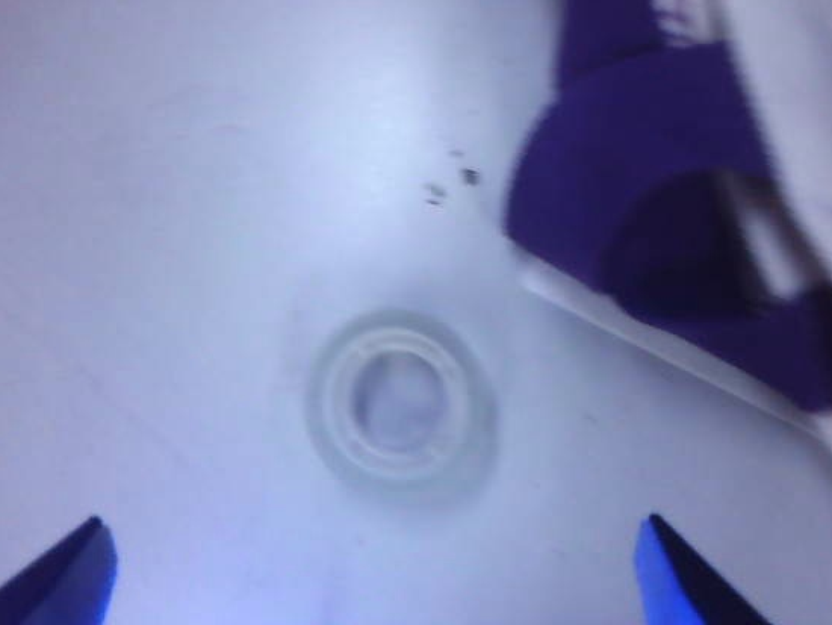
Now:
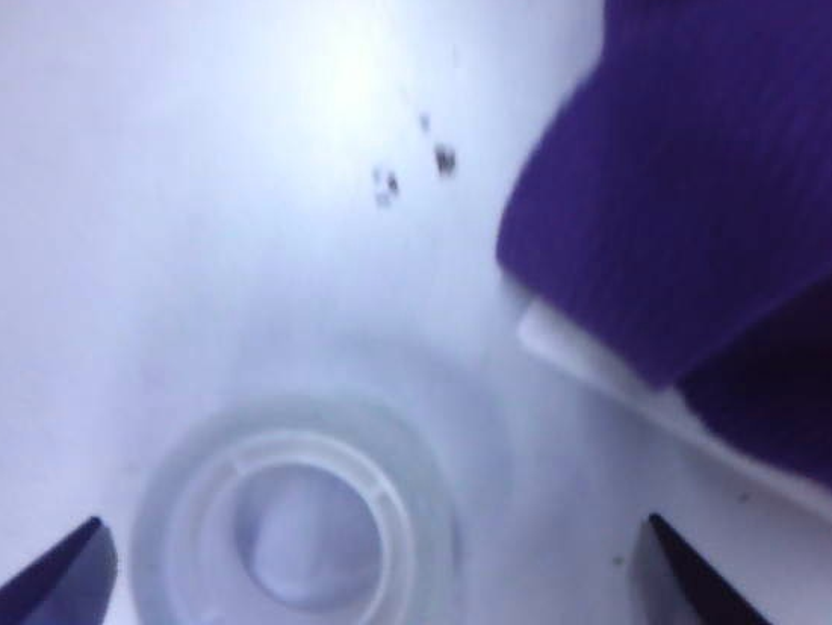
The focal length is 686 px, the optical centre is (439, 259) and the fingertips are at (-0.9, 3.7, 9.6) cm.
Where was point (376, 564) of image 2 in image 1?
[442, 408]
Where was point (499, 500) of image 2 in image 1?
[512, 374]
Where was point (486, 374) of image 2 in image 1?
[499, 303]
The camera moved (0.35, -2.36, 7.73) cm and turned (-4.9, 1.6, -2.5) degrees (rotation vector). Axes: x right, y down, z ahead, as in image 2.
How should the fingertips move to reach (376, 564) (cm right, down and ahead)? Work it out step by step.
In image 1: (442, 408)
Lens distortion: small
Without the rotation = (442, 408) rotated by (4.9, -1.6, 2.5) degrees = (418, 347)
Parallax in y = 347 - 564 = -217 px
Pixels from centre = 347 - 259 = 88 px
Depth = (focal length * move down - pixels from centre * move ahead) / parallax = (686 * (-2.36) - 88 * 7.73) / (-217) = (-1618.96 - 680.24) / (-217) = -2299.2 / (-217) = 10.6 cm
Right of the camera = (x - centre x) * depth / focal length = (376 - 439) * 10.6 / 686 = -1.0 cm
Down from the camera = (y - centre y) * depth / focal length = (564 - 259) * 10.6 / 686 = 4.7 cm
Offset = (right, down, depth) - fingertips = (-1.0, 4.7, 10.6) - (-0.9, 3.7, 9.6) = (-0.1, 1.0, 1.0) cm
Would the fingertips close on that exact spot? maybe
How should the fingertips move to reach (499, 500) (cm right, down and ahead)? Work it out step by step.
In image 1: (512, 374)
Lens distortion: small
Without the rotation = (512, 374) rotated by (4.9, -1.6, 2.5) degrees = (488, 317)
Parallax in y = 317 - 500 = -183 px
Pixels from centre = 317 - 259 = 58 px
Depth = (focal length * move down - pixels from centre * move ahead) / parallax = (686 * (-2.36) - 58 * 7.73) / (-183) = (-1618.96 - 448.34) / (-183) = -2067.3 / (-183) = 11.3 cm
Right of the camera = (x - centre x) * depth / focal length = (499 - 439) * 11.3 / 686 = 1.0 cm
Down from the camera = (y - centre y) * depth / focal length = (500 - 259) * 11.3 / 686 = 4.0 cm
Offset = (right, down, depth) - fingertips = (1.0, 4.0, 11.3) - (-0.9, 3.7, 9.6) = (1.9, 0.3, 1.7) cm
Would the fingertips close on that exact spot? maybe
